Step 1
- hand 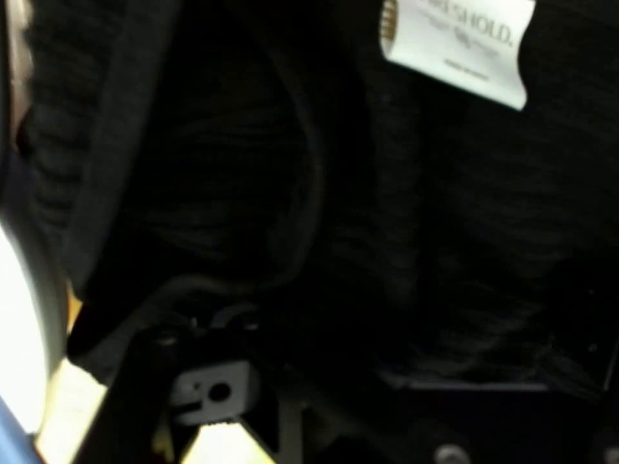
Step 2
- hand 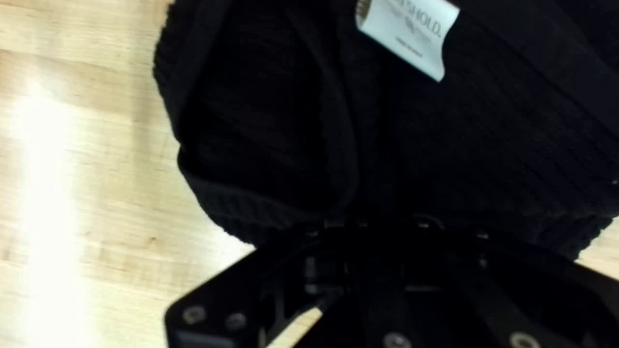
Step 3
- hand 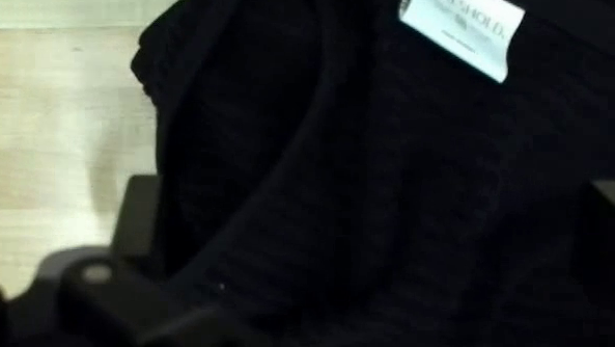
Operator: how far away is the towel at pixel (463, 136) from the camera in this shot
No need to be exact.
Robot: It's about 261mm away.
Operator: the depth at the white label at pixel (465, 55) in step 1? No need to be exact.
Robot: That's 120mm.
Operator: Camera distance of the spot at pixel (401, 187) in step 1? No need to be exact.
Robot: Looks like 132mm.
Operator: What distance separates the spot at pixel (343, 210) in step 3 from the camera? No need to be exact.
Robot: Roughly 265mm from the viewpoint.
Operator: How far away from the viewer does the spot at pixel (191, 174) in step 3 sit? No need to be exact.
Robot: 273mm from the camera.
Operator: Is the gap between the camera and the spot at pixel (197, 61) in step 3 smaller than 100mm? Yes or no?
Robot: No.
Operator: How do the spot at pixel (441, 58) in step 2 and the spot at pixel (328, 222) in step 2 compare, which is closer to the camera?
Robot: The spot at pixel (328, 222) in step 2.
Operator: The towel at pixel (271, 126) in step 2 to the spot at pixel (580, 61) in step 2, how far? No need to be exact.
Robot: Somewhere around 133mm.
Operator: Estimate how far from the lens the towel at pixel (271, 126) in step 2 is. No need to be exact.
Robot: Approximately 168mm.
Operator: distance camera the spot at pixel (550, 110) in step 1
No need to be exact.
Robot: I'd say 123mm.
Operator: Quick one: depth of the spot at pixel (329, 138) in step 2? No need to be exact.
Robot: Maybe 163mm.
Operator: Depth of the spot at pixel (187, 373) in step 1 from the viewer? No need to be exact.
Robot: I'd say 103mm.
